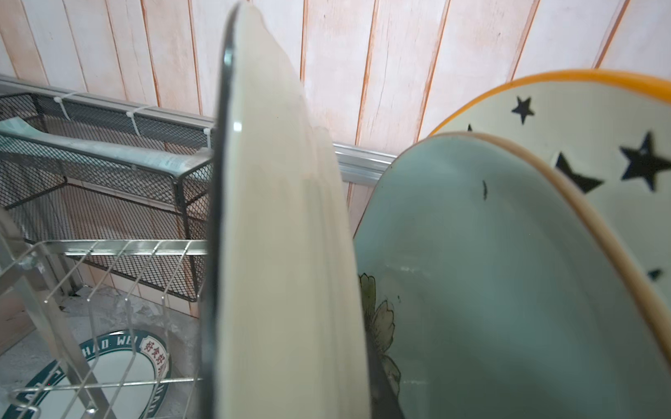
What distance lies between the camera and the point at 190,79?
355 millimetres

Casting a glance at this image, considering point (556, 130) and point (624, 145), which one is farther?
point (556, 130)

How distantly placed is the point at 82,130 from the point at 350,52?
1.240 ft

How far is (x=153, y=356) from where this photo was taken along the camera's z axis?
1.606ft

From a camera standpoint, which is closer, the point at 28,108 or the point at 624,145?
the point at 624,145

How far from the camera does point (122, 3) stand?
0.33 metres

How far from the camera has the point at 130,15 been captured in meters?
0.34

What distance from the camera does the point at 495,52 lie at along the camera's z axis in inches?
10.38

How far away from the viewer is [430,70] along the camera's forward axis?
0.934ft

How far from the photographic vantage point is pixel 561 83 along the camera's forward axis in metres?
0.10

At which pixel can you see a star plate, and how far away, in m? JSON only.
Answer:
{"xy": [641, 163], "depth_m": 0.076}

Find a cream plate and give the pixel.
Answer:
(281, 248)

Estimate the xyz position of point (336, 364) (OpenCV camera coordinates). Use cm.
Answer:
(0.0, 3.4, 6.8)

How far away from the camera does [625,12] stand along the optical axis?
0.749 feet

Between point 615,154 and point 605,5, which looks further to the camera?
point 605,5

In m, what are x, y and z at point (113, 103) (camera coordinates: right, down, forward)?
(-0.304, -0.136, 0.372)

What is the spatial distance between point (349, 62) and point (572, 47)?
211 mm

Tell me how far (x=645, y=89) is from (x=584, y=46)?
248 mm

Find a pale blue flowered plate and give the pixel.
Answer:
[491, 291]

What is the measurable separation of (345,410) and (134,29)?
18.06 inches
